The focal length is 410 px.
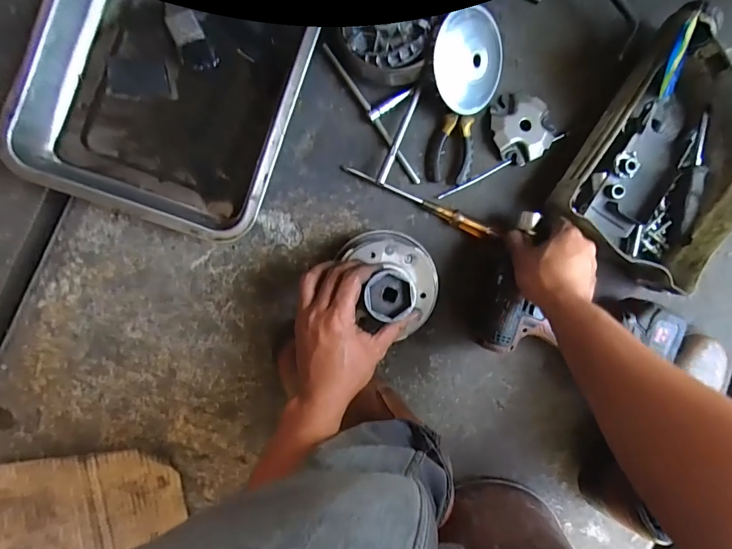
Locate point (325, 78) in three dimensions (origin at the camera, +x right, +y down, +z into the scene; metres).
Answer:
(-0.049, -0.245, 0.521)

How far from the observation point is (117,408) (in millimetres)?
543

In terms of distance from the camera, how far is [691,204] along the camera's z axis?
1.690 feet

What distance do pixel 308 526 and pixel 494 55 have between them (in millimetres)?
516

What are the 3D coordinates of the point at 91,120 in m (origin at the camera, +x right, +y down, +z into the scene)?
(-0.310, -0.175, 0.500)

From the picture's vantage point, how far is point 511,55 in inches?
20.70

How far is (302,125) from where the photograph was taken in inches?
20.56

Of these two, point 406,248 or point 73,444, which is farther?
point 73,444

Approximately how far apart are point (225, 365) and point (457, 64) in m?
0.462

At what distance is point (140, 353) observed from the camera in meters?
0.538

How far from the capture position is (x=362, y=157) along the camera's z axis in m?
0.521

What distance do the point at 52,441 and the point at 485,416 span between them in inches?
21.60

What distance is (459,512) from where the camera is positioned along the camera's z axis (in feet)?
1.682

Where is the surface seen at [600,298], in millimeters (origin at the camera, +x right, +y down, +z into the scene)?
(345, 35, 573)

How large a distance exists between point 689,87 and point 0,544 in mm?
1069

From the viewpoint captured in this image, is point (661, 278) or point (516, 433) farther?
point (516, 433)

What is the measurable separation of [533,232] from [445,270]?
0.122 meters

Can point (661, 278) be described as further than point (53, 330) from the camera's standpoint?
No

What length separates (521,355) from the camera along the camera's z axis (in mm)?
545

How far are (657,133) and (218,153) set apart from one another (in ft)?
1.888

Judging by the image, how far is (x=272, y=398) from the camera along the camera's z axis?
537 mm
